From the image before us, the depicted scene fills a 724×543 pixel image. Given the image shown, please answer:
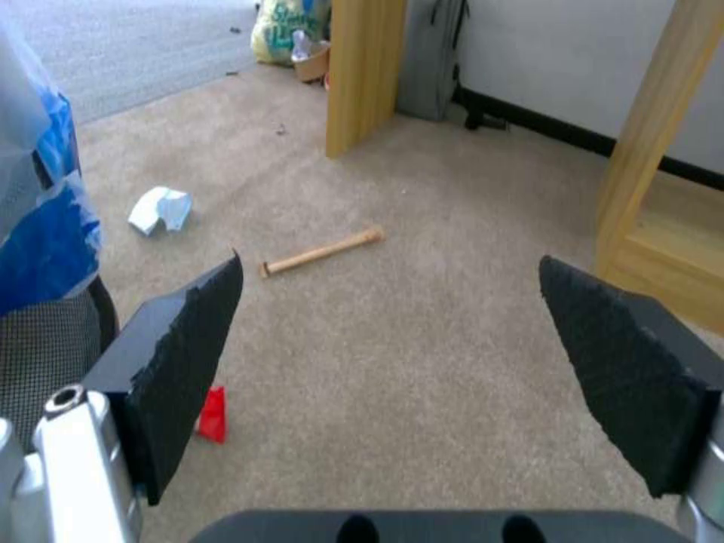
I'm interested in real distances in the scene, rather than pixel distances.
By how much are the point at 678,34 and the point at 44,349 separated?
3.364 feet

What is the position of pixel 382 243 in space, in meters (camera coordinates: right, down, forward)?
(0.039, -0.044, 0.752)

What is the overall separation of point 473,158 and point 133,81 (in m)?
1.10

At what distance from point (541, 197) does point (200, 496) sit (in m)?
0.92

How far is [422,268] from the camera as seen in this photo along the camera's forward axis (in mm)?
714

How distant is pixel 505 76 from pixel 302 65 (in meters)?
0.72

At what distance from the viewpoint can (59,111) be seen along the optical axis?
9.91 inches

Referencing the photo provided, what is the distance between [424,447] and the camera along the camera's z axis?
18.67 inches

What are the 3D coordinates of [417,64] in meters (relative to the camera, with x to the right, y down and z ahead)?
(0.173, -0.504, 1.179)

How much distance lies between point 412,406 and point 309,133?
0.74 metres

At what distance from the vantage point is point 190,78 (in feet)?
4.14

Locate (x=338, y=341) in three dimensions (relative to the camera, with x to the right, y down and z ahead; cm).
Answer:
(-3.9, 8.1, 57.4)

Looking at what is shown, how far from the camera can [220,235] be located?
71.4 centimetres

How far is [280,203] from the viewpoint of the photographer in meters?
0.81

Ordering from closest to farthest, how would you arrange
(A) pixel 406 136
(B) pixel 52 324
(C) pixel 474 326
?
(B) pixel 52 324 < (C) pixel 474 326 < (A) pixel 406 136

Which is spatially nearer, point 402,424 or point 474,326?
point 402,424

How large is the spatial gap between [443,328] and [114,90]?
1.15 meters

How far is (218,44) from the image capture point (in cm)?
155.1

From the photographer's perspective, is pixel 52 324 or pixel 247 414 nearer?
pixel 52 324

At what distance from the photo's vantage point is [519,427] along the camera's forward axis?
507 mm

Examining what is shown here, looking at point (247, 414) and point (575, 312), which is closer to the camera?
point (575, 312)

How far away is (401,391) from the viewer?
20.69 inches

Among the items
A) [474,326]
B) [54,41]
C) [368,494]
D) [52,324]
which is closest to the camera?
[52,324]
